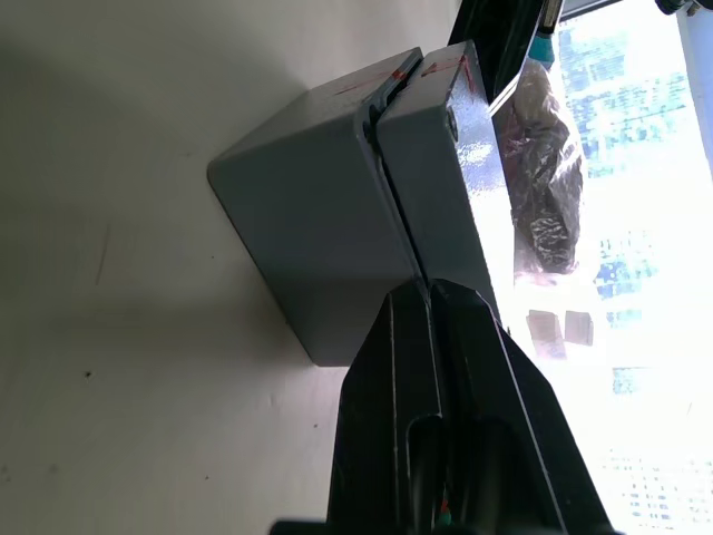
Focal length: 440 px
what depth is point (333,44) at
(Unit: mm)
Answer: 181 mm
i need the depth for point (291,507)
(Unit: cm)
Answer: 11.3 cm
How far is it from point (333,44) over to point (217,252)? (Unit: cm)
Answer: 12.2 cm
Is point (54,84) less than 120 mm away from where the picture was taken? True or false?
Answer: true
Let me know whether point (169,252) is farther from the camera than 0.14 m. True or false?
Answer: false
